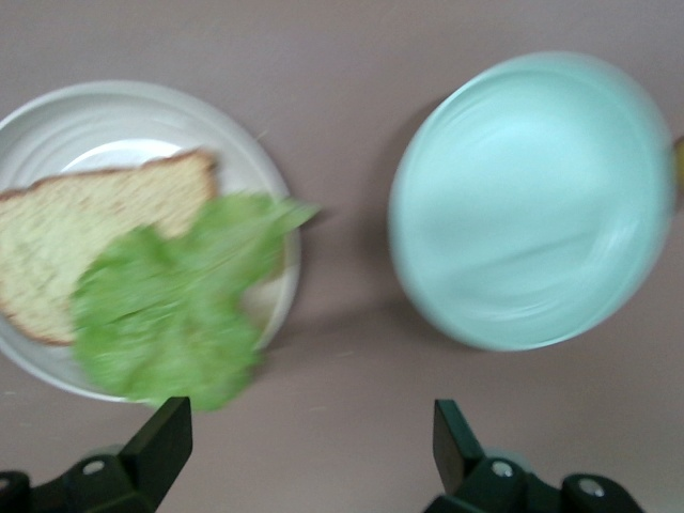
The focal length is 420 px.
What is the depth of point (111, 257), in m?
0.244
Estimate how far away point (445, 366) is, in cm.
32.7
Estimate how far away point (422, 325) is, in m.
0.318
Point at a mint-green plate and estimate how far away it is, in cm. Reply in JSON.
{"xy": [532, 198], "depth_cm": 30.4}
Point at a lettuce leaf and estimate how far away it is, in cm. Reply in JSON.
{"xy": [165, 331], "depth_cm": 24.3}
